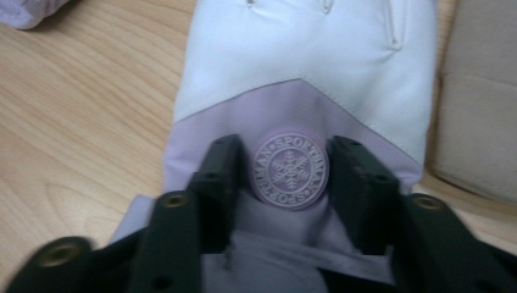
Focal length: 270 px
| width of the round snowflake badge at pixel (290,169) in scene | 25 mm |
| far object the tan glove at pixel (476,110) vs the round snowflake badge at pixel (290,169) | the tan glove |
